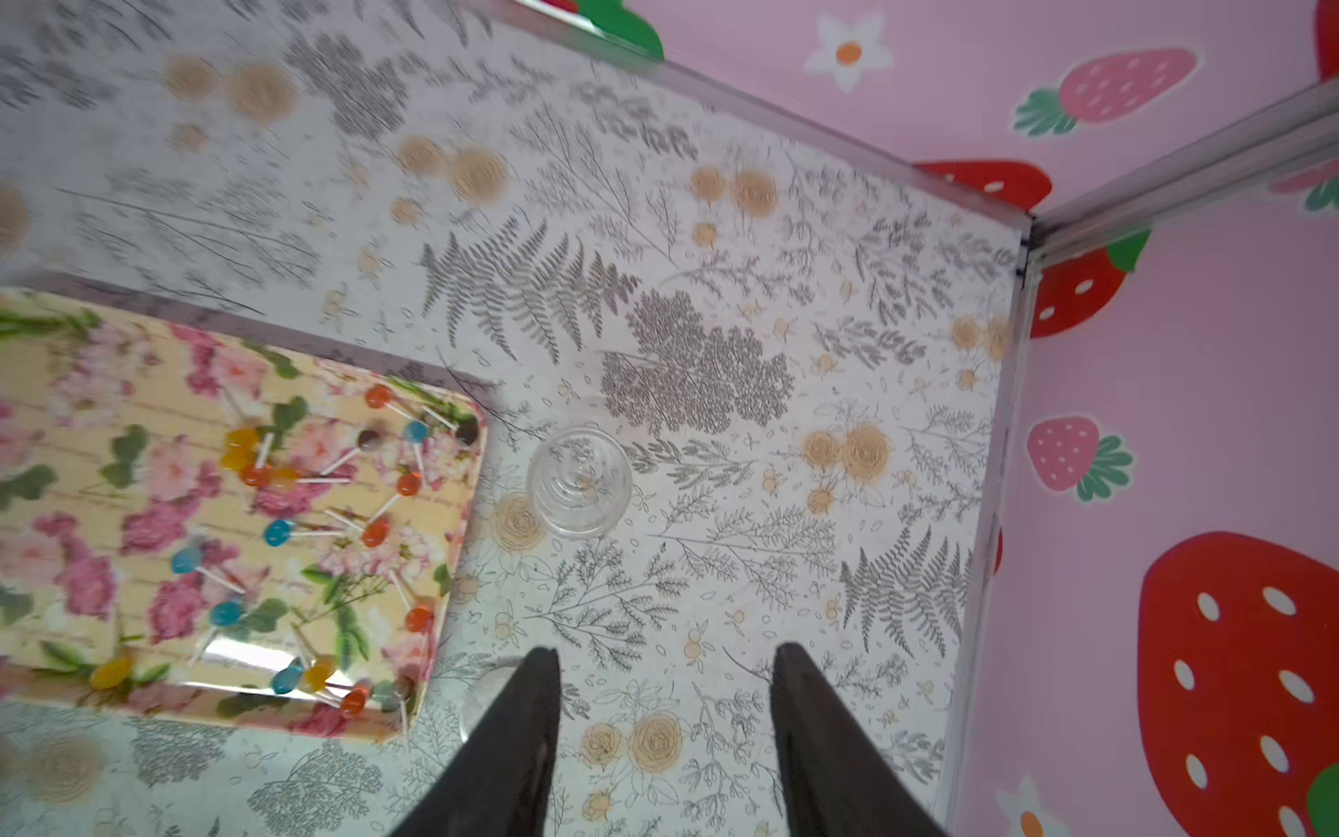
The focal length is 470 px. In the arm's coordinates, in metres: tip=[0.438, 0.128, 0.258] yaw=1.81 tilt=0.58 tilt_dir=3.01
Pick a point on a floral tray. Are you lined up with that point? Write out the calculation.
Floral tray: at (127, 393)
Where the gripper would land: (582, 510)
Offset right in the image ≈ -0.286 m
Offset up in the image ≈ 0.072 m
Image right, in the arm's axes = (cos(yaw), sin(yaw)) = (cos(1.81), sin(1.81)) = (-0.237, 0.972)
Image up, in the arm's axes = (-sin(yaw), cos(yaw)) = (-0.972, -0.237)
Move = offset right × image right + offset up × image up = -0.286 × (-0.237, 0.972) + 0.072 × (-0.972, -0.237) = (-0.002, -0.295) m
New position = tip + move = (0.438, 0.128) + (-0.002, -0.295) = (0.436, -0.167) m
Distance to move = √((-0.002)² + (-0.295)²) = 0.295 m
Lined up (within 0.02 m)? 0.295 ≥ 0.02, so no
